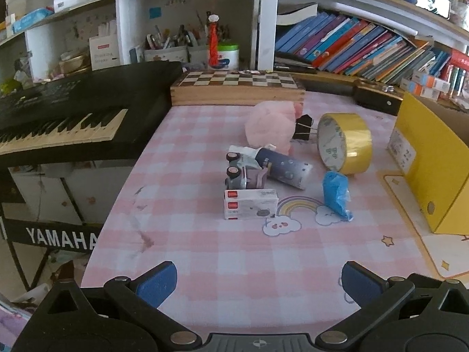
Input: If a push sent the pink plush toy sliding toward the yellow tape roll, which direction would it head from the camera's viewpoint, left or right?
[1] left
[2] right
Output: [2] right
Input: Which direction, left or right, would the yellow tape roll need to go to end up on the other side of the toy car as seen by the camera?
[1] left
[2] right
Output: [1] left
